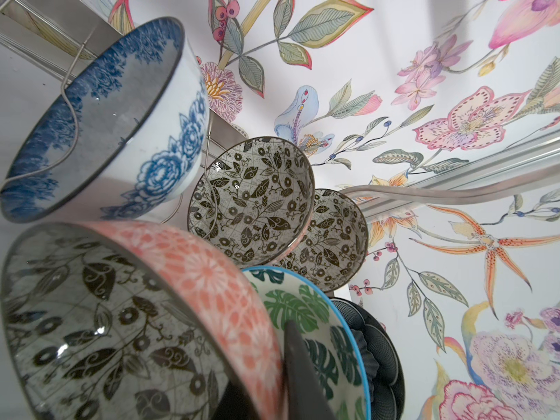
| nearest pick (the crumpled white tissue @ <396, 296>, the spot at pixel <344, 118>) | crumpled white tissue not found |
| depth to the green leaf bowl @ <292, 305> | 0.182 m |
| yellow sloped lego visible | NO |
